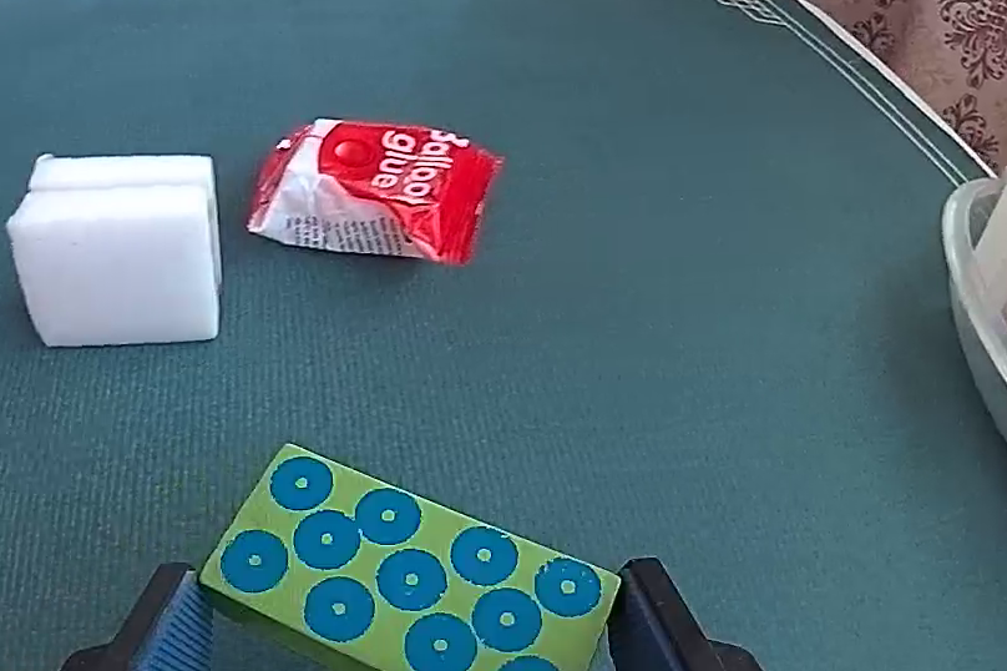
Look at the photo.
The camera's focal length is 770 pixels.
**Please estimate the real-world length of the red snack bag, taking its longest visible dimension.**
approx. 68 mm

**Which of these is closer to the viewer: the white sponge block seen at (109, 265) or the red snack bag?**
the white sponge block

